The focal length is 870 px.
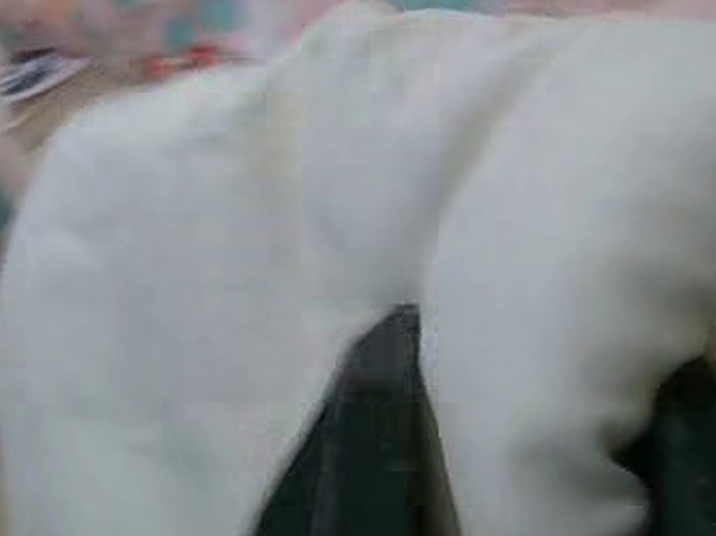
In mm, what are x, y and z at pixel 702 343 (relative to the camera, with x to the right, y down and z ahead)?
(31, 7, 76)

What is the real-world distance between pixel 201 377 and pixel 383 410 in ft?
0.21

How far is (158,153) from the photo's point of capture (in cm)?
14.7

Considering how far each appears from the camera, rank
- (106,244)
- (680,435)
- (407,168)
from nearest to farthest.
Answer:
(680,435)
(407,168)
(106,244)

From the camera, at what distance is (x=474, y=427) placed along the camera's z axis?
75 mm

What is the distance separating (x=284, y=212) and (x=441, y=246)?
3.9 centimetres

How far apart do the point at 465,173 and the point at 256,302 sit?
0.05 meters

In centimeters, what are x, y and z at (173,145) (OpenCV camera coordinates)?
(-3.0, -2.0, 14.5)

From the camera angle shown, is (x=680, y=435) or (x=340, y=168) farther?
(x=340, y=168)

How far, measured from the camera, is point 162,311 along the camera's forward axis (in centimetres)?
14.3

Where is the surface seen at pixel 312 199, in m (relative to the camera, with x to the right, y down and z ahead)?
(-0.006, -0.009, 0.118)

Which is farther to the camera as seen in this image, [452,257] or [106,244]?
[106,244]

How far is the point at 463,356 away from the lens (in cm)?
7.8

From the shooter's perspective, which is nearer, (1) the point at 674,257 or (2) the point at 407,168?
(1) the point at 674,257

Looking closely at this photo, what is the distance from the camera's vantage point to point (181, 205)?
0.14 meters

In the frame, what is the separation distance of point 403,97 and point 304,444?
0.151 ft

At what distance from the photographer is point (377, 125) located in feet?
0.35

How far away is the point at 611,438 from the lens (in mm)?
72

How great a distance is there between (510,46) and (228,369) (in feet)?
0.21

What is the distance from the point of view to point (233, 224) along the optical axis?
13.1 centimetres

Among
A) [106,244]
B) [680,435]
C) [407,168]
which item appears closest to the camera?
[680,435]

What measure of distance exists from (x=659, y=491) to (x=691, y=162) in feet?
0.09

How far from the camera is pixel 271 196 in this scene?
0.414 feet
